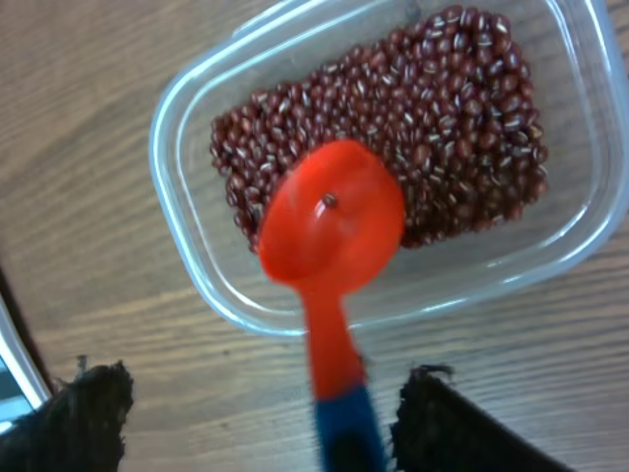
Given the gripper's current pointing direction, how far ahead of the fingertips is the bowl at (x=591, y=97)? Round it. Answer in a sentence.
Ignoring sideways offset, the bowl at (x=591, y=97) is ahead of the fingertips along the gripper's axis by 0.07m.
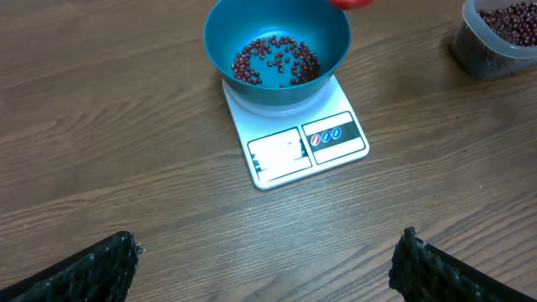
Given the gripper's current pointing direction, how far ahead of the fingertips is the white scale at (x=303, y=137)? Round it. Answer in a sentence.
Ignoring sideways offset, the white scale at (x=303, y=137) is ahead of the fingertips along the gripper's axis by 0.25m.
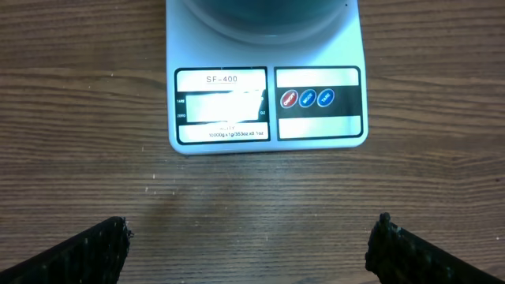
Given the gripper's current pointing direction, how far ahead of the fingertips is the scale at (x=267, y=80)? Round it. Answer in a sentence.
Ignoring sideways offset, the scale at (x=267, y=80) is ahead of the fingertips along the gripper's axis by 0.12m.
